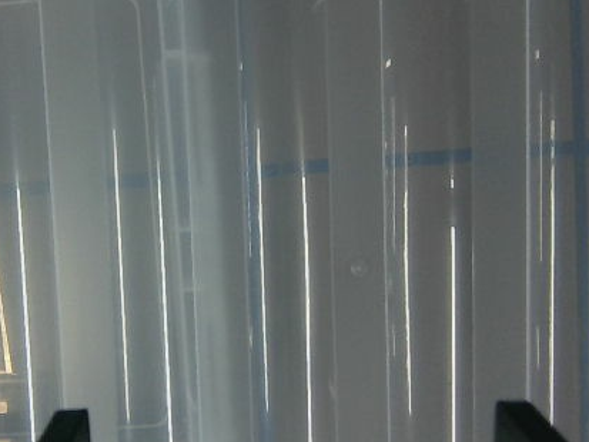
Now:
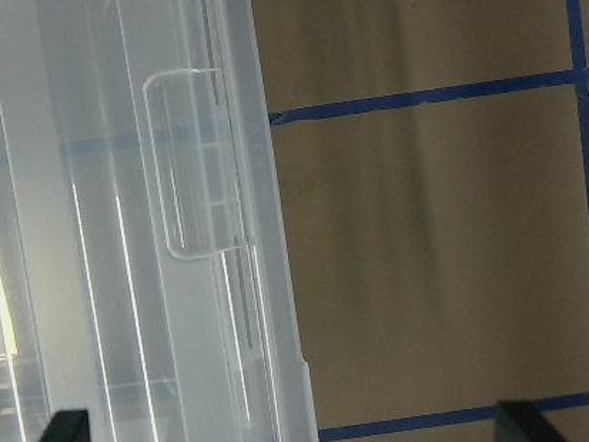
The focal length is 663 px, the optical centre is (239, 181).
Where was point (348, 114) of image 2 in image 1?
hidden
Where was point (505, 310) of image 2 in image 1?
hidden
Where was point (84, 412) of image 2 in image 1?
on the gripper
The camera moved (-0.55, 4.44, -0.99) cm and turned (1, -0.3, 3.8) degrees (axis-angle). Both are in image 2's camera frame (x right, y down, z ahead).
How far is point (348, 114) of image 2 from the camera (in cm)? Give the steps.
In image 1: hidden, so can't triangulate
Depth ≈ 48.1 cm
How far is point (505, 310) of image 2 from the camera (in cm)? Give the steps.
In image 1: hidden, so can't triangulate
Depth ≈ 49.2 cm
